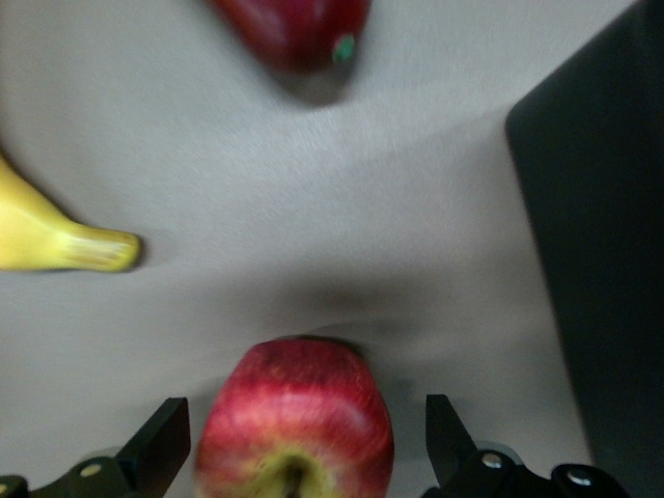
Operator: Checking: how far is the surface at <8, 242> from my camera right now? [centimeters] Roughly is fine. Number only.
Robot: 15
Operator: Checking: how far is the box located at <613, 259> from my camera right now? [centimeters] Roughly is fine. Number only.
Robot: 12
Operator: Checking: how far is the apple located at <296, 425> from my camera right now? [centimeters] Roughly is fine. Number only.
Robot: 12
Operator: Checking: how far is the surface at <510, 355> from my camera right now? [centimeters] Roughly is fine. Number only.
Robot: 18
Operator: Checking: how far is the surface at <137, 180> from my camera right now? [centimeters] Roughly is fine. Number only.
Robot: 17
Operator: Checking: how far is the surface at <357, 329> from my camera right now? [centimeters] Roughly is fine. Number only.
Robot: 18
